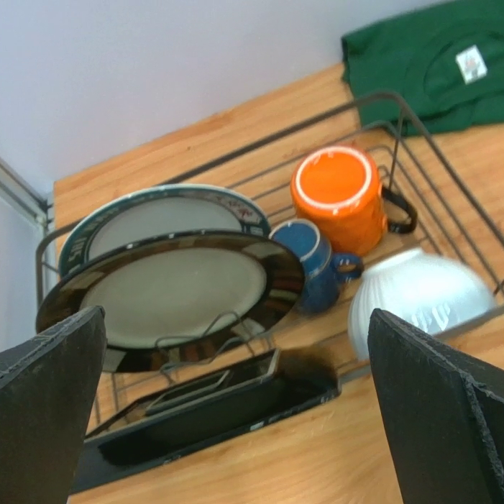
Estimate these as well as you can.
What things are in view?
There are two plates, an orange mug, a blue mug, a white bowl, a black tray-like object, a wire dish rack, a folded green cloth and a wooden surface.
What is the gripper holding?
Nothing; it's empty.
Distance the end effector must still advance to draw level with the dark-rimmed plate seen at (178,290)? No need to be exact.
15 cm
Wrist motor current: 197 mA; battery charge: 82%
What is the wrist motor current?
197 mA
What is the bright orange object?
It is an orange mug with a dark handle, turned upside down.
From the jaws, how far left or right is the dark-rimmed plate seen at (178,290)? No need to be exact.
left by 5 cm
